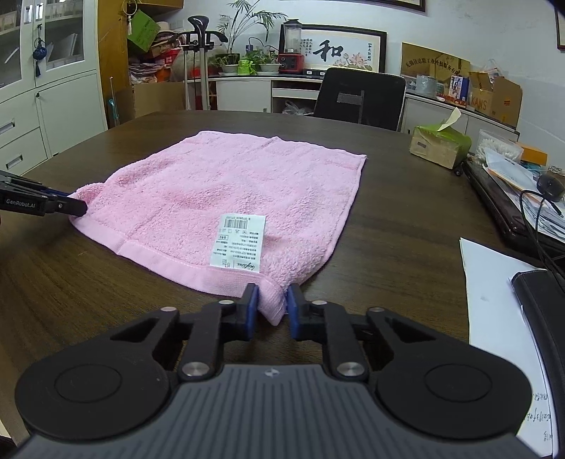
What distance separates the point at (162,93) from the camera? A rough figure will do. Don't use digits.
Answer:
Five feet
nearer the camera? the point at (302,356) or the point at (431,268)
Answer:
The point at (302,356)
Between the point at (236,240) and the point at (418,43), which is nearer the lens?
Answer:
The point at (236,240)
